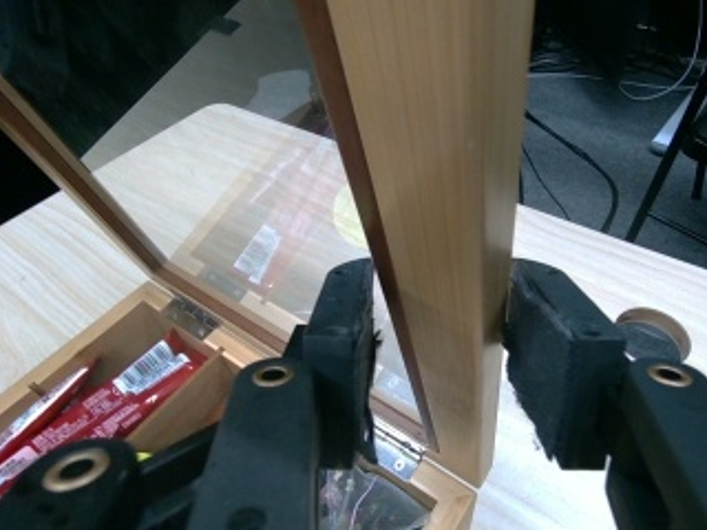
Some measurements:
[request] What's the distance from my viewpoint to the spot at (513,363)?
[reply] About 9.0 centimeters.
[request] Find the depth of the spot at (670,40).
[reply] About 168.8 centimeters.
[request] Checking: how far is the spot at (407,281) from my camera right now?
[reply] About 8.9 centimeters.
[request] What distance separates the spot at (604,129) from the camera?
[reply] About 151.9 centimeters.
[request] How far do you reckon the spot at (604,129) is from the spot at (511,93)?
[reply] About 172.3 centimeters.
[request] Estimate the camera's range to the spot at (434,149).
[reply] About 6.5 centimeters.
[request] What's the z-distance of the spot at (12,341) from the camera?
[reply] About 39.0 centimeters.
